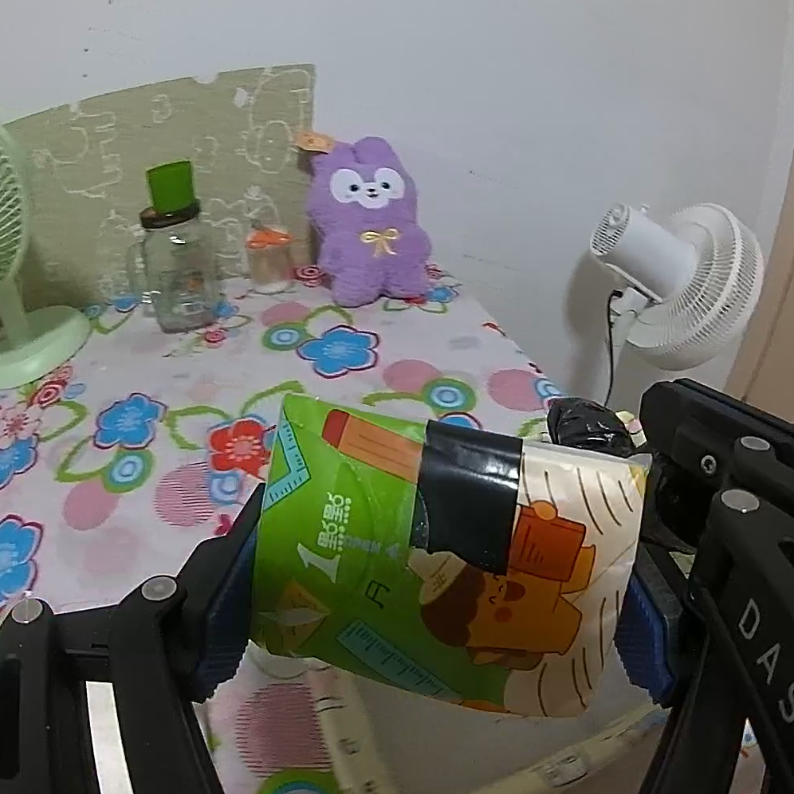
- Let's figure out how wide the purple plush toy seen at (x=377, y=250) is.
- 12.1 cm
